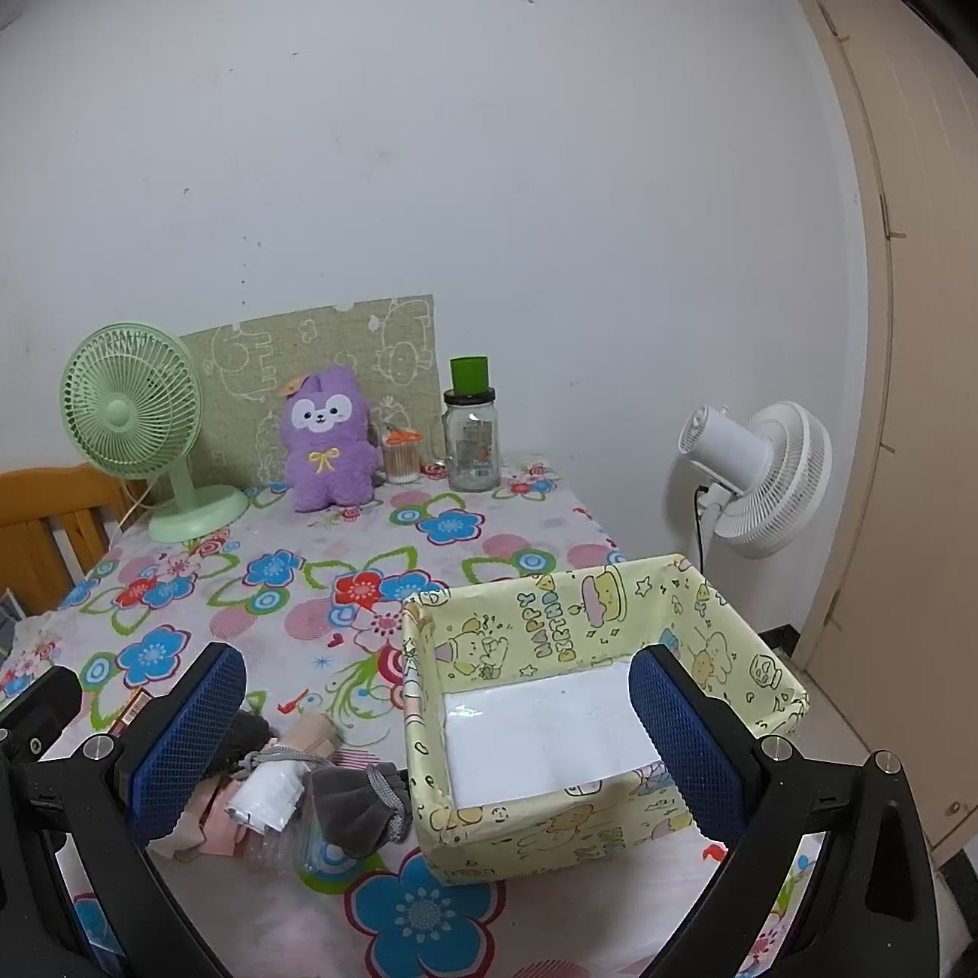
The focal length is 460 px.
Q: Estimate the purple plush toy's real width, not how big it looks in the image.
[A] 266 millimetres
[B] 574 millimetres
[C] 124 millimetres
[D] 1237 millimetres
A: C
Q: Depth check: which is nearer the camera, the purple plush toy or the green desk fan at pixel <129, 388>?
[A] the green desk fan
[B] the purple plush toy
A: A
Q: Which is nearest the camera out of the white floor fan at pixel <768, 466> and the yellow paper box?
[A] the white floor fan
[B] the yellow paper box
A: B
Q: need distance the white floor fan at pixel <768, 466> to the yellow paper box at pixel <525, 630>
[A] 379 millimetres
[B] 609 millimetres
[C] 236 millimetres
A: B
